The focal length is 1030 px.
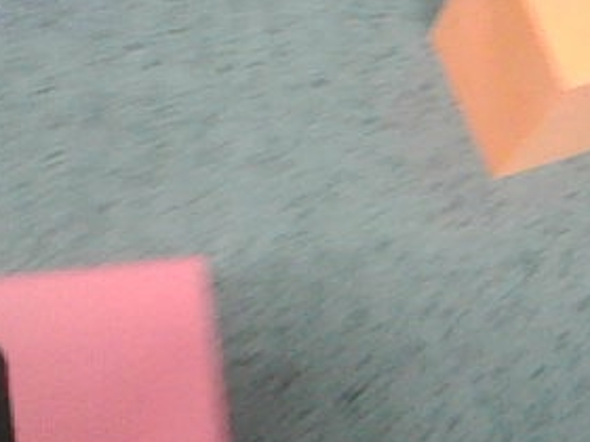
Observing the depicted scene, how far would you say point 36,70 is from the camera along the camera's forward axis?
0.336 meters

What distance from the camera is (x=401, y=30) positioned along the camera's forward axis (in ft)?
1.220

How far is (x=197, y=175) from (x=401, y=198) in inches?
2.67

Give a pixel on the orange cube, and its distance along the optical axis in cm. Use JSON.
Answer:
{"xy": [578, 30], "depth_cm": 30.9}

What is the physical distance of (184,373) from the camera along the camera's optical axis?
0.242 m

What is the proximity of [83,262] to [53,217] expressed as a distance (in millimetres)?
17

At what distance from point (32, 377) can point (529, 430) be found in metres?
0.156

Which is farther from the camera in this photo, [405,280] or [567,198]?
[567,198]

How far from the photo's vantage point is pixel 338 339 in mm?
317

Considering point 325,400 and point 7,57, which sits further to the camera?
point 7,57

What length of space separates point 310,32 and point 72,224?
10.9 centimetres

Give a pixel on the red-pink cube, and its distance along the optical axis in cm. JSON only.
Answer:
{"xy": [106, 409], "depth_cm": 23.6}

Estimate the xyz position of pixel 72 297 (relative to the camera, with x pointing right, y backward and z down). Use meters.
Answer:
(-0.051, -0.244, 0.017)

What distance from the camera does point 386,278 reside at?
32.9cm

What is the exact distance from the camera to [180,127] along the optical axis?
0.336 m

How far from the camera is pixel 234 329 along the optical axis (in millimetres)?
312

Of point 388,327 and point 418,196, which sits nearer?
point 388,327

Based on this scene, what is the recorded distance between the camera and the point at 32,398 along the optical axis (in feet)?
0.766

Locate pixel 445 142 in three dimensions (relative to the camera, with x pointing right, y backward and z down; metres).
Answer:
(0.052, -0.355, -0.027)
